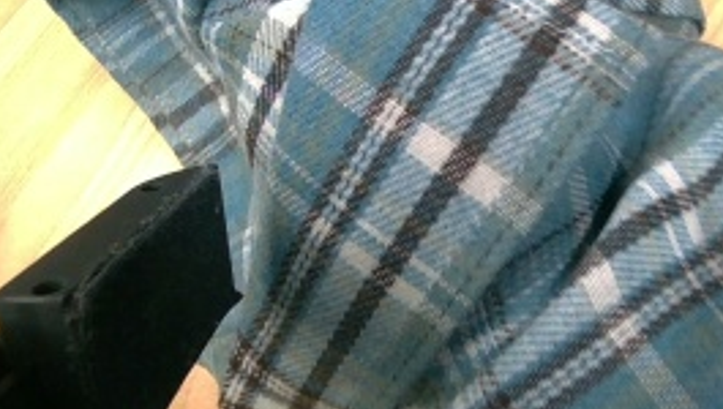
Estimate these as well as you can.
What's the depth of the shirt at pixel (476,219) in this frame in mm?

86 millimetres

Which of the two, the surface at (495,189) or the surface at (386,407), is further from the camera?

The surface at (386,407)

Say the depth of the surface at (634,366). Answer in mm.

85 millimetres

Give me the depth of the surface at (170,72). Answer in mm.

187 millimetres

